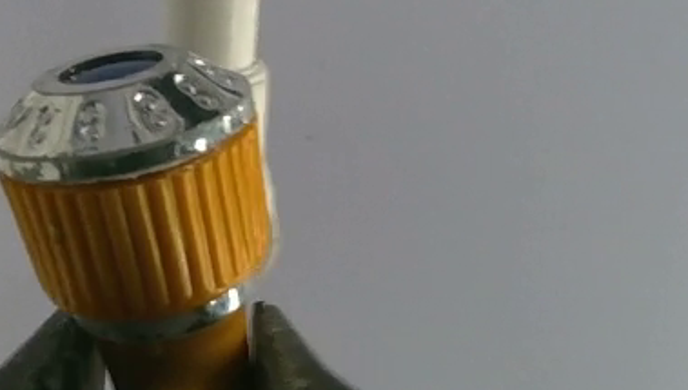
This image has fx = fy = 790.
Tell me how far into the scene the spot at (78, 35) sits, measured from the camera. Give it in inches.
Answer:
24 inches from the camera.
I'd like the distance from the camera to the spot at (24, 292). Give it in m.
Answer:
About 0.61 metres.
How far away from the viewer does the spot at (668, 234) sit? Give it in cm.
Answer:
That's 70 centimetres.
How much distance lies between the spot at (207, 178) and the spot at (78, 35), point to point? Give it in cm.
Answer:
About 54 centimetres.
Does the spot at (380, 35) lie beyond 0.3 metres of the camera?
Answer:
Yes
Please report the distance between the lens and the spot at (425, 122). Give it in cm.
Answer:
I'd estimate 65 centimetres.
